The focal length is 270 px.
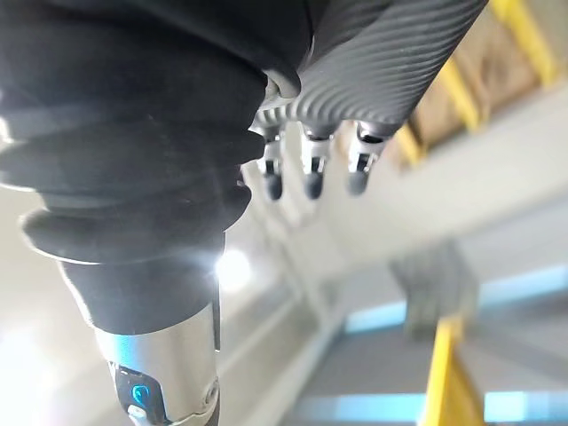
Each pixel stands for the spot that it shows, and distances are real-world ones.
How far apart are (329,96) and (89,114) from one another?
0.081m

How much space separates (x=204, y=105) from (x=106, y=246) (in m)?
0.039

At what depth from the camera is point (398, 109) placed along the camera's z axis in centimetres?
11.7

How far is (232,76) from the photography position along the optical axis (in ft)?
0.204

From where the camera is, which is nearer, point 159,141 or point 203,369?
point 159,141

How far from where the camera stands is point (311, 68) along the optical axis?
8.4 cm

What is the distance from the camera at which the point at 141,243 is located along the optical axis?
2.71 inches

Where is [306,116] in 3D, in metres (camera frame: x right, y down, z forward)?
(0.012, -0.046, 0.114)

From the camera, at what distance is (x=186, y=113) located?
61mm

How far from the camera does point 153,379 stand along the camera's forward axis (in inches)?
3.72

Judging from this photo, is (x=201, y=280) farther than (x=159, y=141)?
Yes

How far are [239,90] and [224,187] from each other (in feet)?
0.083

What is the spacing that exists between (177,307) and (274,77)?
73 millimetres

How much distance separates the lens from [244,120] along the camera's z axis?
0.236ft

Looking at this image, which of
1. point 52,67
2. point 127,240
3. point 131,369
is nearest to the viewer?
point 52,67

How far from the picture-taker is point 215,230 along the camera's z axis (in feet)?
0.265

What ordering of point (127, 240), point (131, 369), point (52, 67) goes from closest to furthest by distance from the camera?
point (52, 67) → point (127, 240) → point (131, 369)

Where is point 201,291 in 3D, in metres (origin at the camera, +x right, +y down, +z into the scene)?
(-0.024, 0.021, 0.084)

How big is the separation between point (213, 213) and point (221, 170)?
1.2 centimetres

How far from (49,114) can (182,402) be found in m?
0.120

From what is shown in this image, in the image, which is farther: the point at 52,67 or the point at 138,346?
the point at 138,346

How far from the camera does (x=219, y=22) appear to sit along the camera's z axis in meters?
0.050

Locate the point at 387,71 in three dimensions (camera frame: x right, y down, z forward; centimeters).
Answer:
(3.7, -5.1, 9.0)
